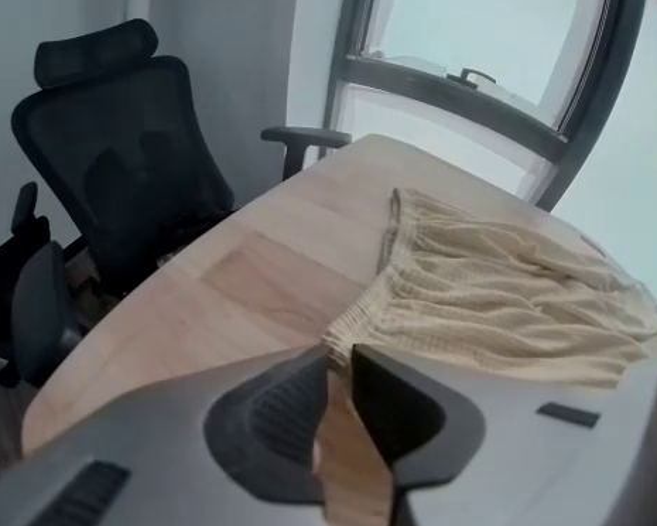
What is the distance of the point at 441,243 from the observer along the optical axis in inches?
8.67

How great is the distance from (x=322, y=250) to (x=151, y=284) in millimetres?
164

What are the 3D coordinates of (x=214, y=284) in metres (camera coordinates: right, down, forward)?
(-0.099, 0.020, 0.174)

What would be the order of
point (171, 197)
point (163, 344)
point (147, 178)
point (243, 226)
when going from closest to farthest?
1. point (163, 344)
2. point (243, 226)
3. point (147, 178)
4. point (171, 197)

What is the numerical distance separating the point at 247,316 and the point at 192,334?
45 millimetres

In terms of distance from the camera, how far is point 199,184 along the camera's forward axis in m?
0.594

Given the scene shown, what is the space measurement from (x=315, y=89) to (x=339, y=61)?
157mm

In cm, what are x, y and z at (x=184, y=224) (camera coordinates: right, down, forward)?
(-42.8, -10.8, 55.9)

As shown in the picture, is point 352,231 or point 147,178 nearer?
point 352,231

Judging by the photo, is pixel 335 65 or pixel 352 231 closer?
pixel 352 231

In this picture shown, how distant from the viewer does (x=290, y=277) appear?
181 millimetres

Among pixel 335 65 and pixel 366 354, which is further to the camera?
pixel 335 65

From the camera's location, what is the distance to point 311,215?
0.239 metres

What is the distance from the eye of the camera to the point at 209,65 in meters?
0.552

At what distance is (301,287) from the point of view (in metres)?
0.176

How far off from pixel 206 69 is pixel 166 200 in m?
0.562

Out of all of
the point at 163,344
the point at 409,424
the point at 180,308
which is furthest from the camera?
the point at 180,308

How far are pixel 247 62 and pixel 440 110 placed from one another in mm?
700

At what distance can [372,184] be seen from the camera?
307 mm

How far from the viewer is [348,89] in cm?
70.7

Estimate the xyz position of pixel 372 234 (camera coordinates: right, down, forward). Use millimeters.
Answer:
(48, -32, 230)

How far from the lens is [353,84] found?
0.673 m

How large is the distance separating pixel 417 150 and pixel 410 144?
3.4 cm
